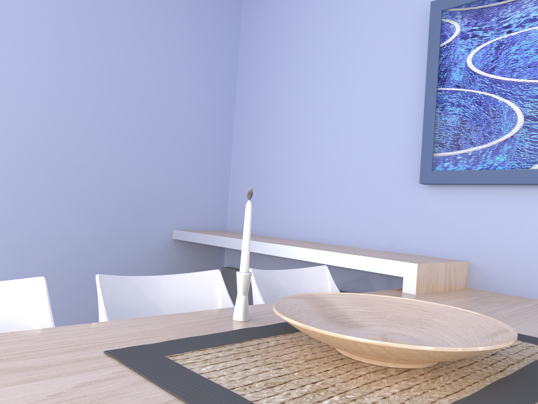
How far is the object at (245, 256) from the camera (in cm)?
121.6
